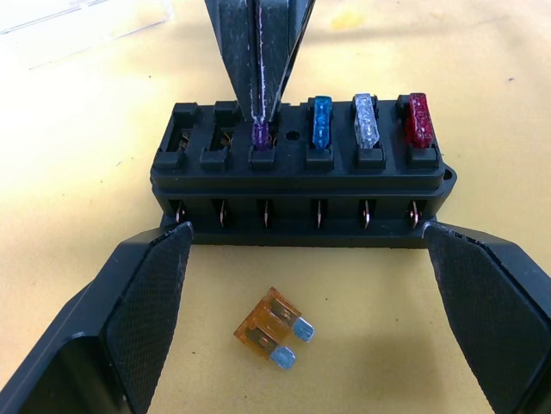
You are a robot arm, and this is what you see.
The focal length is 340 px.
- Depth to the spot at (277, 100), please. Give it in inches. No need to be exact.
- ~4 in.
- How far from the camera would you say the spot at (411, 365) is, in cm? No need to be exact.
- ~10 cm.
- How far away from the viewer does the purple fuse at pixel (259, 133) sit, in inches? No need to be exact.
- ~4 in.
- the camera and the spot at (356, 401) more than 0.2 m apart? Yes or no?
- No.
